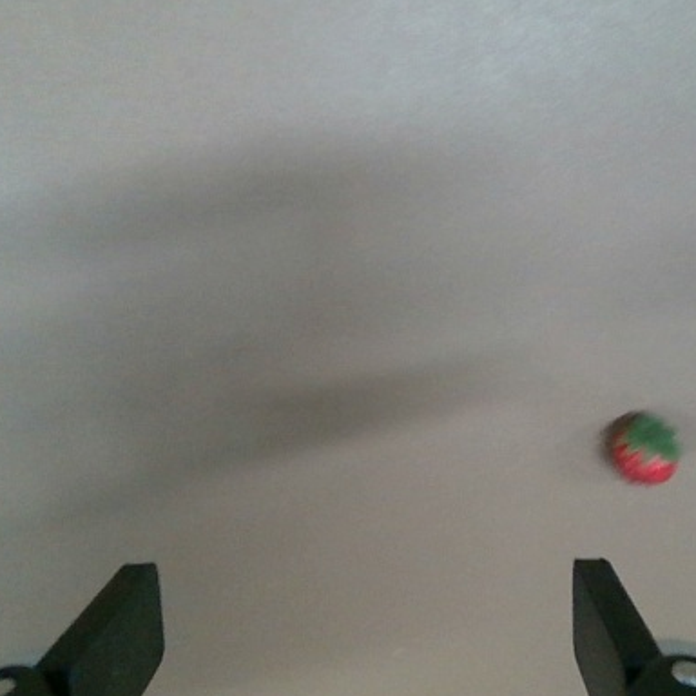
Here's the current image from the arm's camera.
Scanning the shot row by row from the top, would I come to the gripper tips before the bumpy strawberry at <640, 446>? No.
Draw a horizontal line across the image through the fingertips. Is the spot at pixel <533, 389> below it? No.
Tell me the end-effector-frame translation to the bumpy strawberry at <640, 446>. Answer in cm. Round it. Right: 12 centimetres, then down: 2 centimetres, then forward: 17 centimetres.
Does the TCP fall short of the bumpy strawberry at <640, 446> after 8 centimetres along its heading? Yes.
